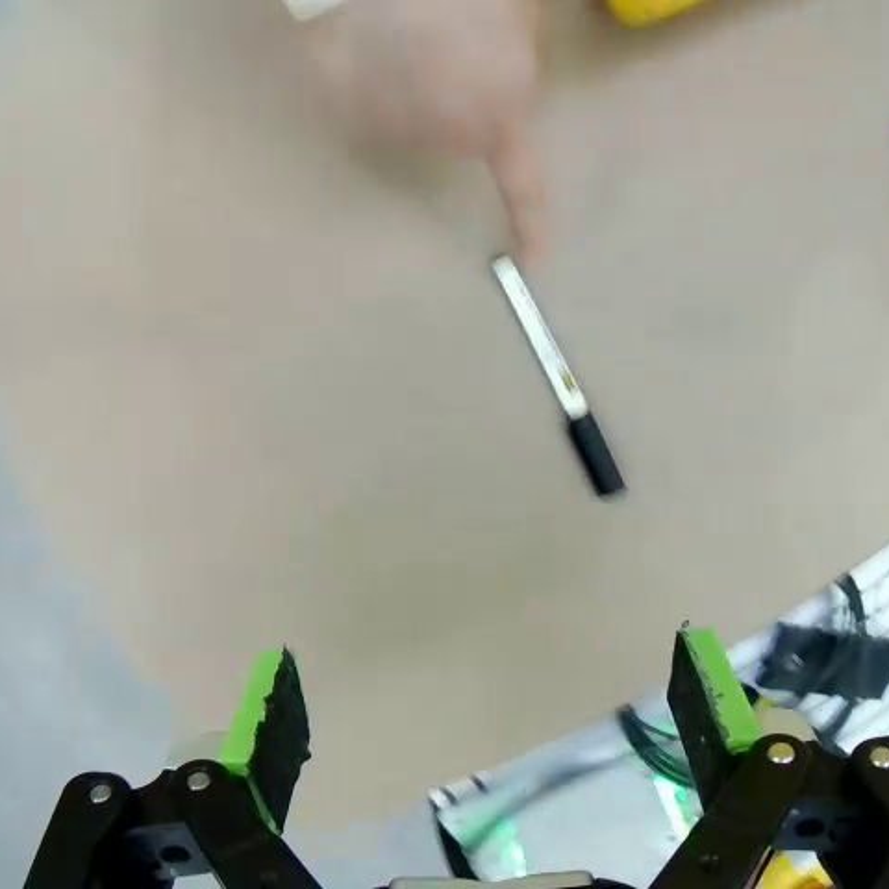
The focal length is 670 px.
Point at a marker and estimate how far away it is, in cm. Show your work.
Position in the image: (556, 373)
Edge pixels: (502, 255), (613, 494)
Size in the image = √((613 - 502)² + (494 - 255)²) = 264 px
True size ≈ 13.6 cm
Depth = focal length × true size / size in the image = 670 × 13.6 / 264 = 34.5 cm
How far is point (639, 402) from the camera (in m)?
0.345
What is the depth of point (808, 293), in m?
0.335
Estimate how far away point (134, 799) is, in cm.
9.1
